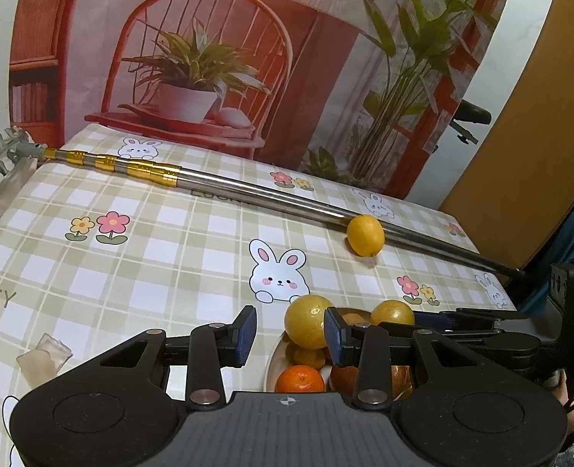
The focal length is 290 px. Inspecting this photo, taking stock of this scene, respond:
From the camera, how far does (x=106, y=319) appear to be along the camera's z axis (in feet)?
0.664

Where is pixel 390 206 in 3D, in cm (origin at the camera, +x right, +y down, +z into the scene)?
(21.3, -5.6, 56.3)

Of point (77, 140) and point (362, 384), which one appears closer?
point (362, 384)

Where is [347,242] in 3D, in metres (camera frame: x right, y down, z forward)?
(0.088, 0.013, 0.409)

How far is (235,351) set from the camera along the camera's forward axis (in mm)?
94

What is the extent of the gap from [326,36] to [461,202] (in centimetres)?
54.4

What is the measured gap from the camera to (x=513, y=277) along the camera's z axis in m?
0.552

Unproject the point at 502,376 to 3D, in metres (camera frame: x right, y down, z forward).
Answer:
(0.058, 0.037, 0.052)

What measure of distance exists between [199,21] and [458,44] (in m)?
0.644

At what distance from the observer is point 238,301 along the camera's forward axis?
0.273m

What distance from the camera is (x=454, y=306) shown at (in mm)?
386

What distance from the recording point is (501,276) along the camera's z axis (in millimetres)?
559

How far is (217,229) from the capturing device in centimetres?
33.9

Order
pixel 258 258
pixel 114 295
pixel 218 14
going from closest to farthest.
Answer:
pixel 114 295
pixel 258 258
pixel 218 14

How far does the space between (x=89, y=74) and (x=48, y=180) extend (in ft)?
1.128

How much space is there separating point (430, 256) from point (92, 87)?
795 mm

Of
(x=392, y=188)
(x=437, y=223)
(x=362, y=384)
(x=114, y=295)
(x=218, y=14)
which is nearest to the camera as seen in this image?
(x=362, y=384)

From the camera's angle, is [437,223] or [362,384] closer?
[362,384]

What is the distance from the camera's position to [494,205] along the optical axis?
0.601m

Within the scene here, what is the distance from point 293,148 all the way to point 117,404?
0.700 metres

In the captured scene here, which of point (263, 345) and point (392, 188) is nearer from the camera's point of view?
point (263, 345)

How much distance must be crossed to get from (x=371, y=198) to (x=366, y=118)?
249 mm

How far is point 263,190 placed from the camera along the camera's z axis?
387 mm
